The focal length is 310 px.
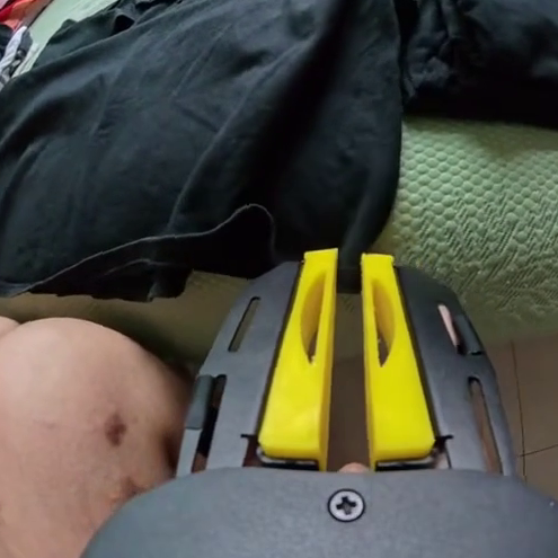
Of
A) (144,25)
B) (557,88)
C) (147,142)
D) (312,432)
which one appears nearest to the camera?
(312,432)

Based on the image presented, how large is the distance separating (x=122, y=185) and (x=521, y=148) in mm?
268

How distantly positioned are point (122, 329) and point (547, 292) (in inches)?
12.31

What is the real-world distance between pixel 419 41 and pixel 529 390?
650mm

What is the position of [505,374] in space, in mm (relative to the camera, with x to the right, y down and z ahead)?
(441, 201, 500)

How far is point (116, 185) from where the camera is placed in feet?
0.689

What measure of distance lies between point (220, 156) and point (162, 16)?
0.256 metres

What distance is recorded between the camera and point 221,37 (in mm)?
220

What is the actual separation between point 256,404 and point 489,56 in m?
0.202

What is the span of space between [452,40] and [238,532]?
0.765 feet

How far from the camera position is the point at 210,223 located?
18.9 centimetres

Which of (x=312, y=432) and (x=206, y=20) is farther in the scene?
(x=206, y=20)

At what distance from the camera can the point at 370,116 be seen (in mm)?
167

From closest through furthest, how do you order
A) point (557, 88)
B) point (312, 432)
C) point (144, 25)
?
point (312, 432) < point (557, 88) < point (144, 25)

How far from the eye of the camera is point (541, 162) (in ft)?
0.457

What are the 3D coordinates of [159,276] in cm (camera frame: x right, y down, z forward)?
(-7.8, -0.1, 20.0)

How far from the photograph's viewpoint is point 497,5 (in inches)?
4.61

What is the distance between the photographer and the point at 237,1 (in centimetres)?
23.3

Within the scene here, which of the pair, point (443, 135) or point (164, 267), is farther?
point (164, 267)

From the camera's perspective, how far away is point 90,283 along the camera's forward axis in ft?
0.731

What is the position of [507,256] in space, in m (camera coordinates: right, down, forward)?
(0.131, -0.013, 0.149)

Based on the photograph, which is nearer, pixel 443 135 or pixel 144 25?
pixel 443 135

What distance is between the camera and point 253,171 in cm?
18.3
